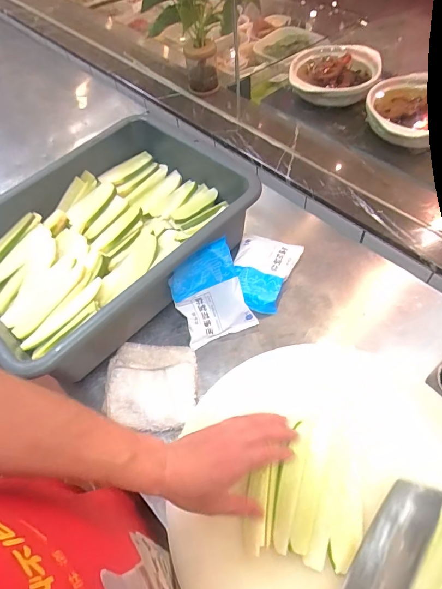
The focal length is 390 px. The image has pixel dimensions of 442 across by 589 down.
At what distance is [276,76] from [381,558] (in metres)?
1.463

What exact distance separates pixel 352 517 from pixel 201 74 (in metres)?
1.175

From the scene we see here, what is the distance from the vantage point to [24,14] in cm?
162.3

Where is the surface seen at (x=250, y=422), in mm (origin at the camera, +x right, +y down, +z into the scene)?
(34, 151, 458)

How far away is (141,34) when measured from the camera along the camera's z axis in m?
1.980

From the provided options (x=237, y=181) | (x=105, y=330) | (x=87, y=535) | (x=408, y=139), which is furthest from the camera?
(x=408, y=139)

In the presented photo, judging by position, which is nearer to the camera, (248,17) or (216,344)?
(216,344)

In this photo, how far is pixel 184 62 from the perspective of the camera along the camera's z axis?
1.106 meters

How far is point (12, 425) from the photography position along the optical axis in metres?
0.339

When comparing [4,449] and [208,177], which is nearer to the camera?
[4,449]

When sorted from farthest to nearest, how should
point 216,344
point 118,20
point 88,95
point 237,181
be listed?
point 118,20, point 88,95, point 237,181, point 216,344

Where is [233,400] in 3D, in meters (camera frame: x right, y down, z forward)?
(0.018, 0.158, 0.582)

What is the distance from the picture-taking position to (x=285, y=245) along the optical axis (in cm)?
77.7

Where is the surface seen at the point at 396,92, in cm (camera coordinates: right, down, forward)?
(47.2, -54.2, 104.2)

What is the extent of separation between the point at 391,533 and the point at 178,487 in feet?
0.756

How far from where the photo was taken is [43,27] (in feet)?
4.988

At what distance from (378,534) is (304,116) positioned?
1.049m

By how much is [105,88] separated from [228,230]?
900 mm

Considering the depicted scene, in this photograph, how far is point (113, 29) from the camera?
202.4 cm

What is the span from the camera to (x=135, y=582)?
32.8cm

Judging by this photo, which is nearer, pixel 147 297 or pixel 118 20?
pixel 147 297

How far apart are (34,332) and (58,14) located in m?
2.309

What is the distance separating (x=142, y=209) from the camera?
76.7 centimetres
